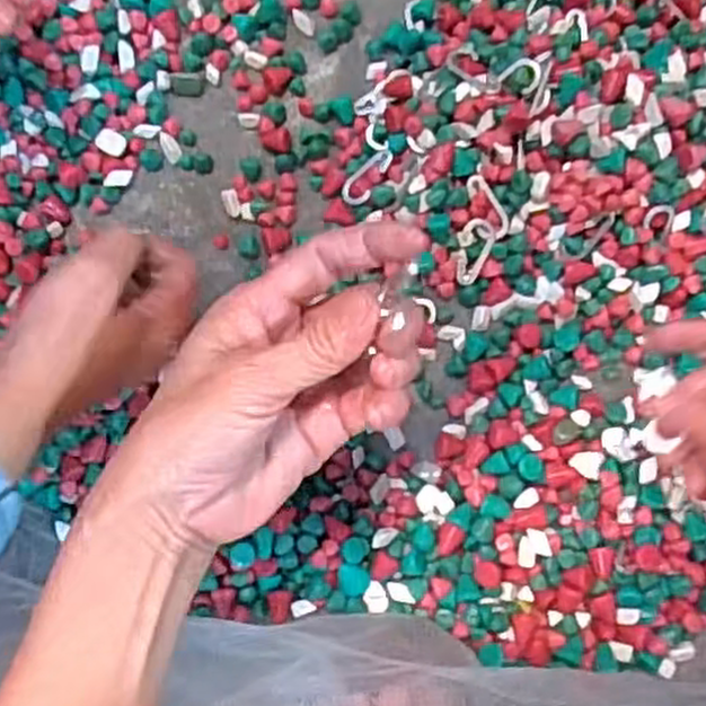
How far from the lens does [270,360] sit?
0.983 ft

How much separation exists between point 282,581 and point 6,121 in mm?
307

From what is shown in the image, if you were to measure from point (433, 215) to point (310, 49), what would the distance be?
127 millimetres

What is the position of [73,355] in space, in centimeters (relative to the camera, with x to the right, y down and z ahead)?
(-11.4, 0.1, 35.5)

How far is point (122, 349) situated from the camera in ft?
1.235

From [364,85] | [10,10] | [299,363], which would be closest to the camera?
[299,363]

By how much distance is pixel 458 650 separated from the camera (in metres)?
0.455

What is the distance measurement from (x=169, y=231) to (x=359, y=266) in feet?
0.716

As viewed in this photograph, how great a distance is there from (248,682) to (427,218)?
0.262 meters

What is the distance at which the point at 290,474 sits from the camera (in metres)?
0.329

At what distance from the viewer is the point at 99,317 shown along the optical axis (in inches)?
14.16

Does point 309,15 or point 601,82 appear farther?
point 309,15

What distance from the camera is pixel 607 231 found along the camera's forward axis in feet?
1.564

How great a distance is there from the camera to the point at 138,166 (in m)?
0.505

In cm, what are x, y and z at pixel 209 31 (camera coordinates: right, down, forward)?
(-8.5, -19.0, 51.1)

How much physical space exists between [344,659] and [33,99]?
1.164ft

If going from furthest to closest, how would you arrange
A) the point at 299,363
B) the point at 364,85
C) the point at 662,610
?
the point at 364,85, the point at 662,610, the point at 299,363

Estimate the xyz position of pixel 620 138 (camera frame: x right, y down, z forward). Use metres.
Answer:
(0.142, -0.114, 0.458)

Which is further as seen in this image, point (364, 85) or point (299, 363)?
point (364, 85)

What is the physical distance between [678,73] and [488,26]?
4.13 inches

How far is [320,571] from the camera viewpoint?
46.1 centimetres

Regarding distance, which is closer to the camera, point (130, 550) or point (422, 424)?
point (130, 550)

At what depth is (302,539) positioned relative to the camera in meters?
0.465
